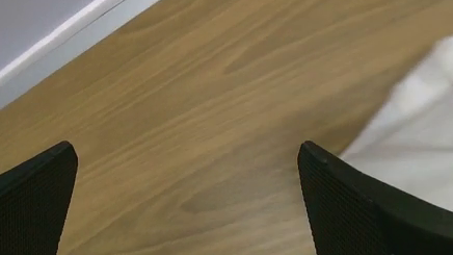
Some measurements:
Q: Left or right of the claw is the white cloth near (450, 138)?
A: right
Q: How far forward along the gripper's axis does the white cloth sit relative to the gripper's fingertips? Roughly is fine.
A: 3 centimeters
